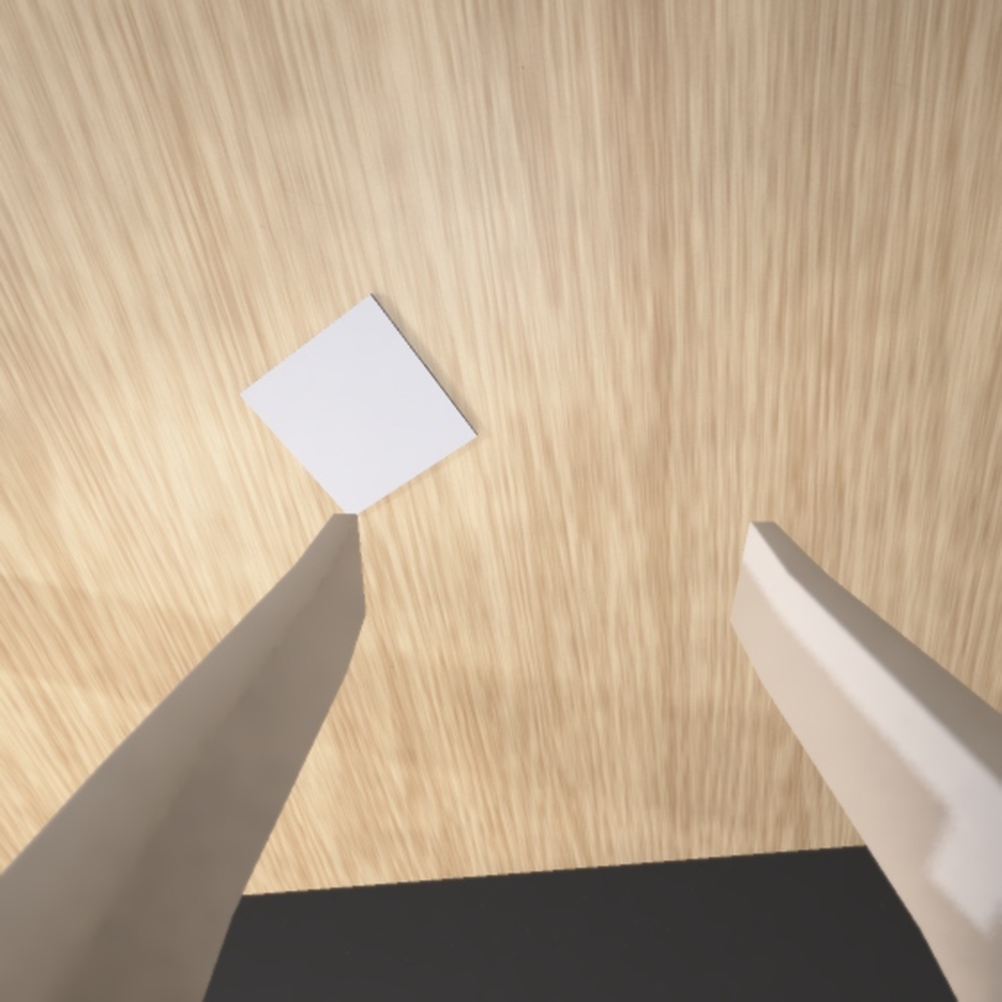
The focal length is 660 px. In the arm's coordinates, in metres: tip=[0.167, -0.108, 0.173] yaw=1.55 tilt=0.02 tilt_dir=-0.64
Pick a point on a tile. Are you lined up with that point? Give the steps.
Tile: pixel (360, 408)
Going straight down, the gripper lands at: (533, 377)
Offset right in the picture: about -0.063 m
Offset up in the picture: about -0.012 m
Picture right, in the arm's axes = (cos(yaw), sin(yaw)) = (cos(1.55), sin(1.55)) = (0.021, 1.000)
Picture up, in the arm's axes = (-sin(yaw), cos(yaw)) = (-1.000, 0.021)
Move = offset right * picture right + offset up * picture up = -0.063 * (0.021, 1.000) + (-0.012) * (-1.000, 0.021) = (0.011, -0.063) m
Target = tip + move = (0.167, -0.108) + (0.011, -0.063) = (0.178, -0.171) m
Length of the move = sqrt(0.011^2 + (-0.063)^2) = 0.064 m
Lined up (within 0.02 m)? 0.064 >= 0.02, so no
